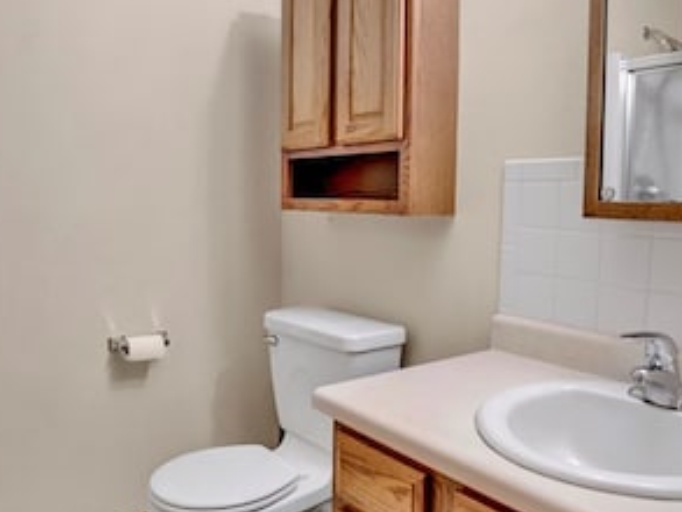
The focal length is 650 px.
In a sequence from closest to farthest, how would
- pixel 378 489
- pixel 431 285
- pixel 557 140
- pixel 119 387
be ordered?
pixel 378 489 < pixel 557 140 < pixel 431 285 < pixel 119 387

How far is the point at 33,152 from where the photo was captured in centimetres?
186

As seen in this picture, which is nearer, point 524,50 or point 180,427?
point 524,50

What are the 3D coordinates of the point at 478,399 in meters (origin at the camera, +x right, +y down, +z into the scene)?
(0.25, 0.26, 1.18)

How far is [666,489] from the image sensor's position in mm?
791

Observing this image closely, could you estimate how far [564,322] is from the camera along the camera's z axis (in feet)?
4.59

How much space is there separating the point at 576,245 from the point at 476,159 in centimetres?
35

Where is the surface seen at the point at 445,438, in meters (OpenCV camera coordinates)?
(0.16, 0.28, 0.99)

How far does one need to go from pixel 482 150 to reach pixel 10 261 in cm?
135

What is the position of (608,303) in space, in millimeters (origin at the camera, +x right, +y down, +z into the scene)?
(544, 98, 1315)

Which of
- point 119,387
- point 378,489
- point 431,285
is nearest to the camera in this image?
point 378,489

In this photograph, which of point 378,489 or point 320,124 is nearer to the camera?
point 378,489

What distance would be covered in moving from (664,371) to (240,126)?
5.14 ft

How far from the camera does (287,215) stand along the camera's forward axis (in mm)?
2311

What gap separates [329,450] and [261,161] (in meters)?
1.01

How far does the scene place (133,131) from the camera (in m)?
2.01

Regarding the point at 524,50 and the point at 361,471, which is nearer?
the point at 361,471

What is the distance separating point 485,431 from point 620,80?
73 centimetres

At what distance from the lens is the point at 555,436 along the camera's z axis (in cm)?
118

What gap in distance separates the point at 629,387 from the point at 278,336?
41.4 inches

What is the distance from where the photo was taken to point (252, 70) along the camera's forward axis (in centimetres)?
223

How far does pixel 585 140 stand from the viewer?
4.31ft

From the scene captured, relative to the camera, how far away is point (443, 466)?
0.96m
